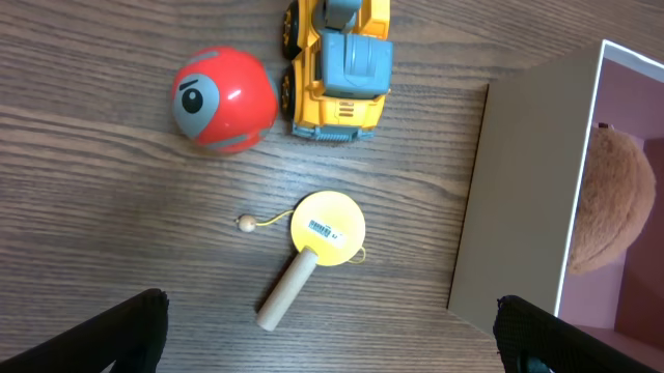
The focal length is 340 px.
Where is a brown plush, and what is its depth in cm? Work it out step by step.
Pixel: (616, 196)
Edge pixels: (604, 265), (627, 136)
Apparent size = √((627 - 604)² + (265 - 136)²) = 131 px
Actual size ≈ 8.4 cm
Distance = focal length · actual size / apparent size = 340 · 8.4 / 131 = 21.8 cm
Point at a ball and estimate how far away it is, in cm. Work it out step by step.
Pixel: (224, 89)
Edge pixels: (202, 145), (247, 53)
Apparent size = √((247 - 202)² + (145 - 53)²) = 102 px
Actual size ≈ 5.4 cm
Distance = focal length · actual size / apparent size = 340 · 5.4 / 102 = 18.0 cm
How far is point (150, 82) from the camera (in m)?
0.210
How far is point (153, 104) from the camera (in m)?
0.211
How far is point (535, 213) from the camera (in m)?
0.212
